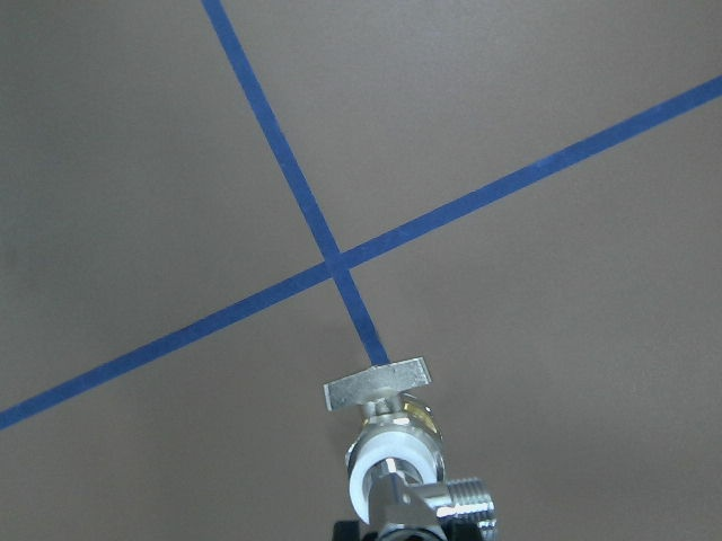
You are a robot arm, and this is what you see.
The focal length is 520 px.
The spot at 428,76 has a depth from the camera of 28.9 cm.
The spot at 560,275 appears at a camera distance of 27.9 cm.
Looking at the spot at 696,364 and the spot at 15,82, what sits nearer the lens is the spot at 696,364.
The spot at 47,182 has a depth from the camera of 30.9 cm.
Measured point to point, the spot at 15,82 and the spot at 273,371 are 23.5 cm apart.
